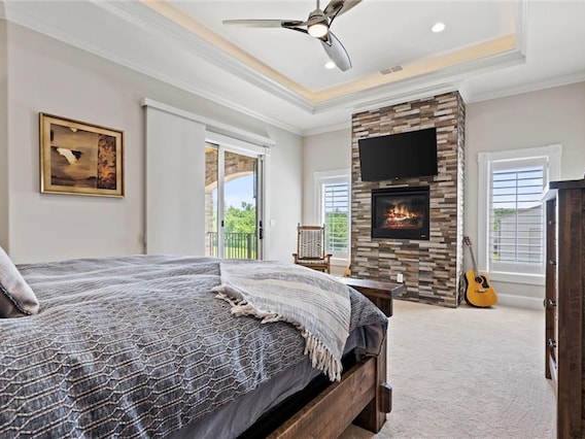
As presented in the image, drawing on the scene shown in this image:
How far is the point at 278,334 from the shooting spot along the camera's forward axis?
102cm

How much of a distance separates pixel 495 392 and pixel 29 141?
401 centimetres

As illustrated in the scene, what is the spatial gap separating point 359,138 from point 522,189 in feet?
7.36

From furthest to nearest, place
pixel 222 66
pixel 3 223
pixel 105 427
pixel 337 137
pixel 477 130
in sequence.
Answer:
pixel 337 137 > pixel 477 130 > pixel 222 66 > pixel 3 223 > pixel 105 427

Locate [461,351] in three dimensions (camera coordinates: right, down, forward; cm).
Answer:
(139, 108, 258)

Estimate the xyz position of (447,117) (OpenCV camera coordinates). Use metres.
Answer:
(2.02, -1.32, 4.10)

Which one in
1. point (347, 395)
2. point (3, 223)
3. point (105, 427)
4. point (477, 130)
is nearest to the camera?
point (105, 427)

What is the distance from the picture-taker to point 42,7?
258cm

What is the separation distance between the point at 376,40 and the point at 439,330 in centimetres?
311

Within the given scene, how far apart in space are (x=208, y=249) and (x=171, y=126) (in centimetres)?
165

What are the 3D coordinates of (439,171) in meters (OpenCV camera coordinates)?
(1.94, -0.63, 4.17)

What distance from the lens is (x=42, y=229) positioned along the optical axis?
2.81m

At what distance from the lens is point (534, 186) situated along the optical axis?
3.94 metres

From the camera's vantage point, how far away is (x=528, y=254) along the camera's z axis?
3940mm

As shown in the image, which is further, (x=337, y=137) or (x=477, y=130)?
(x=337, y=137)

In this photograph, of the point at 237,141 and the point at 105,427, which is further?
the point at 237,141

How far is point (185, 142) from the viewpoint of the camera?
12.8 feet

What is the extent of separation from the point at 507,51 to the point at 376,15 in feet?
5.31

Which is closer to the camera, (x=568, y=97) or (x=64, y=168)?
(x=64, y=168)

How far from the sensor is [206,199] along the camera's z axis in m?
4.35

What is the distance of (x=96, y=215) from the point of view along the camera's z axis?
314cm

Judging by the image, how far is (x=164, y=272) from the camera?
1.51m

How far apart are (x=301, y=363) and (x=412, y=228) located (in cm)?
370
